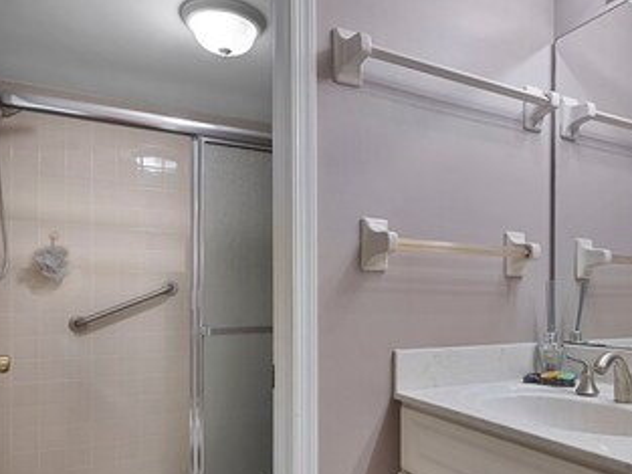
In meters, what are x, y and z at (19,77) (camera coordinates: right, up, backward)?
(-1.31, 0.69, -2.65)

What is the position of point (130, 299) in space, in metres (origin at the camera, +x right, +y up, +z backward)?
(-0.91, -0.34, -2.73)

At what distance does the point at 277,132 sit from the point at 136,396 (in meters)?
1.93

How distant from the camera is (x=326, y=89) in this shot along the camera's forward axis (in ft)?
4.25

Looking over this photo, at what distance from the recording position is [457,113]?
143 cm

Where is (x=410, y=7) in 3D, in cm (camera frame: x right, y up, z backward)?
(27, 60, -143)

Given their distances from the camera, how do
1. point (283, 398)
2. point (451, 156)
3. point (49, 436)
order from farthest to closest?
point (49, 436), point (451, 156), point (283, 398)

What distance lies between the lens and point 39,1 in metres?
2.00

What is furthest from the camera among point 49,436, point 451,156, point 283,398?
point 49,436

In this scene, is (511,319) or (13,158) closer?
(511,319)

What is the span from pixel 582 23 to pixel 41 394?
272 centimetres

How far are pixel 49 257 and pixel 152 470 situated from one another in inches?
45.7

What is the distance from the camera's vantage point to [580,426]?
1125mm

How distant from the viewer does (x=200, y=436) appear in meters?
2.64

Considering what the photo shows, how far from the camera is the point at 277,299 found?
1.24 metres

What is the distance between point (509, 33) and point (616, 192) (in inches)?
22.7

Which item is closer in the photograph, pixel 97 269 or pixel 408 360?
pixel 408 360

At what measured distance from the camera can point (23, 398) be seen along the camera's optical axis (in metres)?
2.53

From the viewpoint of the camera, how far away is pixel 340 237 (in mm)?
1261

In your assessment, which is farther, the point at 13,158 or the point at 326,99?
the point at 13,158

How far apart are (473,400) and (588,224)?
2.31 feet

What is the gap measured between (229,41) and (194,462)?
1.97 metres

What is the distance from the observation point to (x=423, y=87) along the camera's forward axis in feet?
4.58
